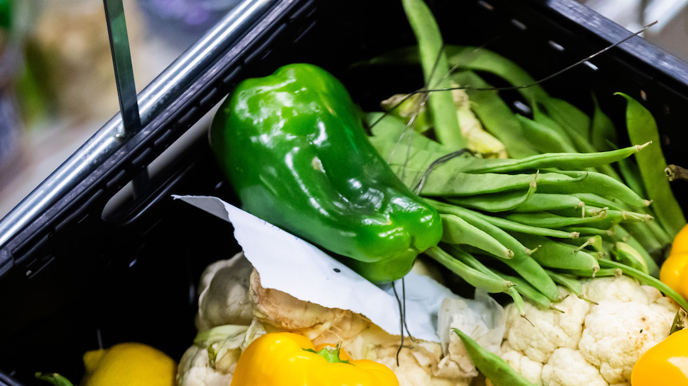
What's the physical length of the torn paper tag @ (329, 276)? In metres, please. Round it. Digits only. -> 0.17
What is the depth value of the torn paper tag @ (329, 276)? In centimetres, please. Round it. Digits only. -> 73
